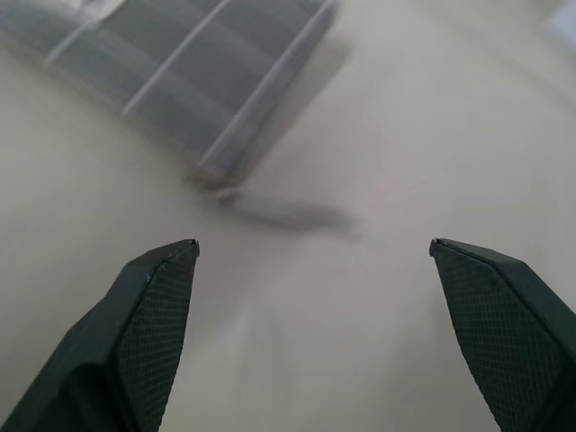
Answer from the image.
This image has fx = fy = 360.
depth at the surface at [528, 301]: 63 millimeters
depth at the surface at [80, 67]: 145 millimeters
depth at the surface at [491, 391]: 73 millimeters
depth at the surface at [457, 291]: 88 millimeters
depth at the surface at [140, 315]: 64 millimeters
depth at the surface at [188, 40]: 161 millimeters
